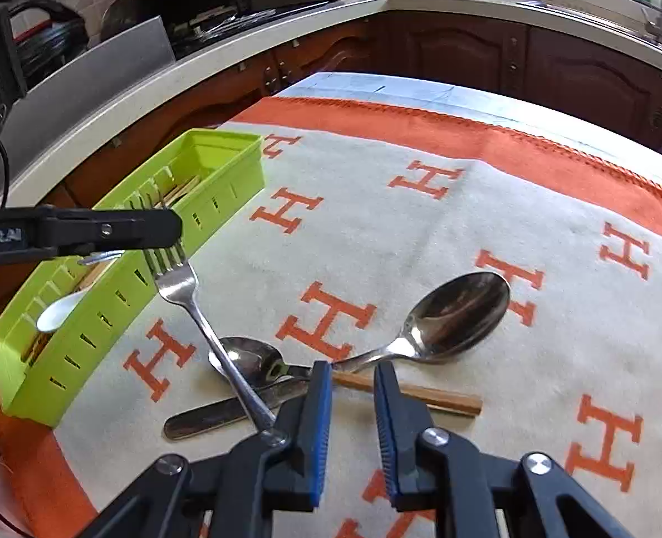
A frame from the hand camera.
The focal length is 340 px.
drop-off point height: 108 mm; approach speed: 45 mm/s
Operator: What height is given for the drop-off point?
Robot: The drop-off point height is given as 108 mm.
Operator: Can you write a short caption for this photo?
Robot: A robot gripper hovers over a small pile of cutlery on a kitchen table.
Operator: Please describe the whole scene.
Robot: Robot gripper fingers reach over a table covered with a cream and orange cloth patterned with the letter H. Spoons, a fork and a wooden utensil lie in a loose pile, with a slotted green basket on the left. Dark wooden cabinets and a pale countertop curve around the background.
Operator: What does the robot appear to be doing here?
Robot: It seems to be sorting or tidying cutlery, possibly by moving it into the basket.
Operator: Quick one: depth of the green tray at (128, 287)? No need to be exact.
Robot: 21 cm
